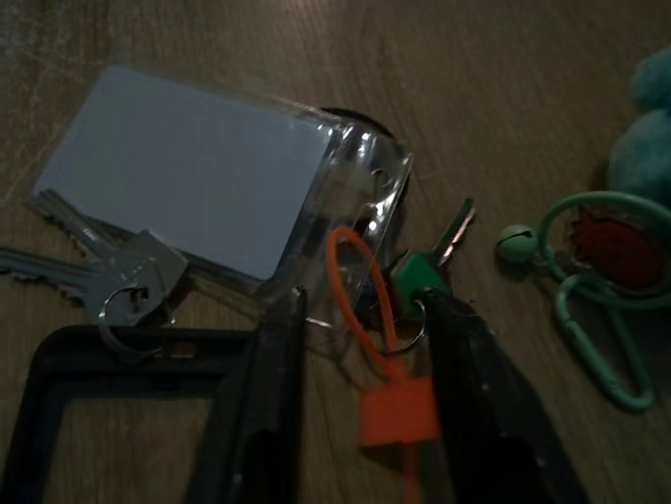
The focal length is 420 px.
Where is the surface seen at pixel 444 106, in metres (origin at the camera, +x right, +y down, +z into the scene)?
(0.044, -0.059, 0.172)

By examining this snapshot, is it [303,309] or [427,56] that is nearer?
[303,309]

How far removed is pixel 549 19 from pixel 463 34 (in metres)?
0.048

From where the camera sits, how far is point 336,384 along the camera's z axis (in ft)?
0.402

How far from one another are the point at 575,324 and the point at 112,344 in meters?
0.137

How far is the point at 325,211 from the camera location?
0.448 feet

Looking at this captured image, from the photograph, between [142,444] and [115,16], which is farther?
[115,16]

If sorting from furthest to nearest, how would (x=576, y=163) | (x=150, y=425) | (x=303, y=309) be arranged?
(x=576, y=163) → (x=150, y=425) → (x=303, y=309)

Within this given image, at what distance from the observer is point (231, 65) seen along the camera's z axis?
0.550ft

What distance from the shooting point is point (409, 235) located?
0.474 feet

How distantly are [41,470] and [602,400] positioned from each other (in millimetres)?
157

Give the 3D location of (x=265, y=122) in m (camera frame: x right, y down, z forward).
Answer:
(-0.025, -0.047, 0.152)

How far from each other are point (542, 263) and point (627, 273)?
0.96 inches

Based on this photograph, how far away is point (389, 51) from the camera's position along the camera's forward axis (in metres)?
0.182

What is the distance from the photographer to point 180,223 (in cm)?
13.4

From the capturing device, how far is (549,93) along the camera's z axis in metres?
0.183

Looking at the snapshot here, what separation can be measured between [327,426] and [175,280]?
0.200 feet

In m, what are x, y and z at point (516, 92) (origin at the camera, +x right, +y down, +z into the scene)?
(0.076, -0.068, 0.180)

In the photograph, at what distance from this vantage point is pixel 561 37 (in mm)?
199

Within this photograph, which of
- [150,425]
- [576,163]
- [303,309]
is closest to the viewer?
[303,309]

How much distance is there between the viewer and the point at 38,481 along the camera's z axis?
107 mm

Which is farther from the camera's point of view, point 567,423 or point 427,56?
point 427,56

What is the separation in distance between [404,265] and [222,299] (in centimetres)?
5.6
